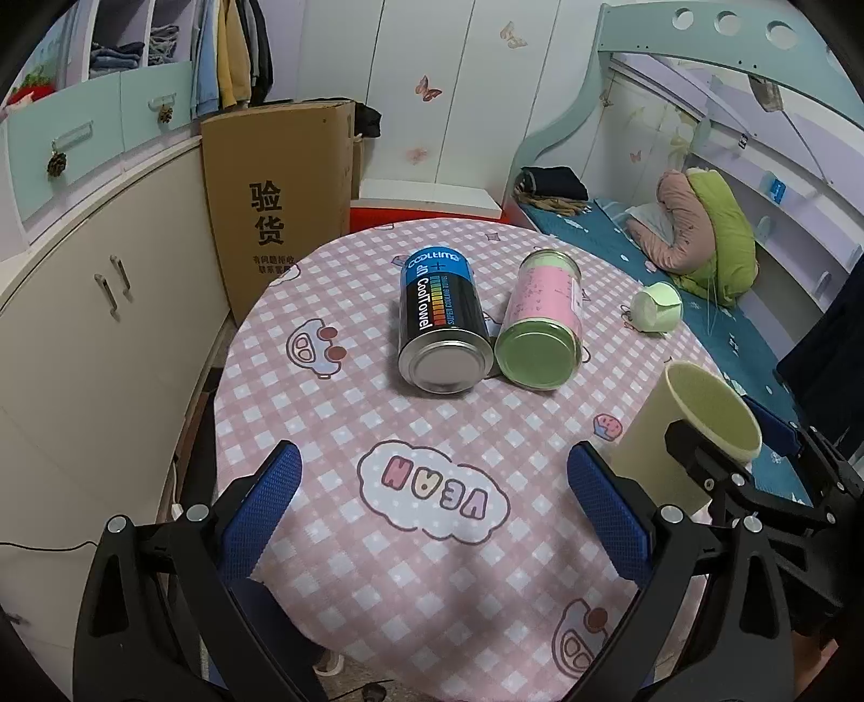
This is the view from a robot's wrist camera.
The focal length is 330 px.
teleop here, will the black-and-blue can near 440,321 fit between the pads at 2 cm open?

no

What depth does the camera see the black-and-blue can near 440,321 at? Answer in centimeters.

The black-and-blue can near 440,321 sits about 21.3 cm away.

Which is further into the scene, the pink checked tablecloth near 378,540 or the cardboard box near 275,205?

That would be the cardboard box.

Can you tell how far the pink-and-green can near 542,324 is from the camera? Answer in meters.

It's 0.228 m away.

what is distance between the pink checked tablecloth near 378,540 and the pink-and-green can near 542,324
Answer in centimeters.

Around 17.9 cm.

